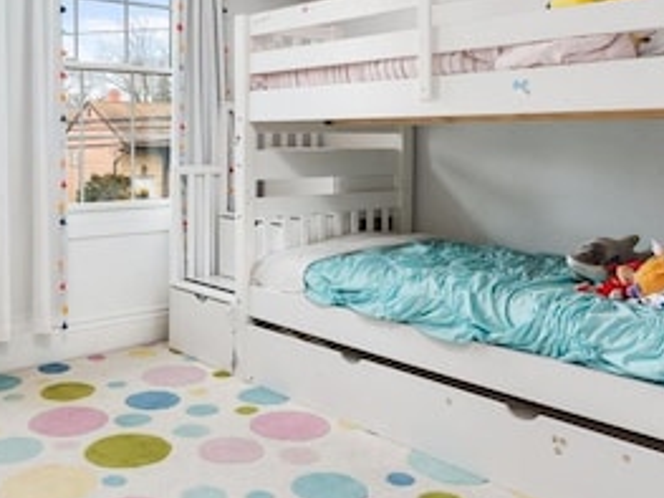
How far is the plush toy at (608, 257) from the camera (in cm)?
251.6
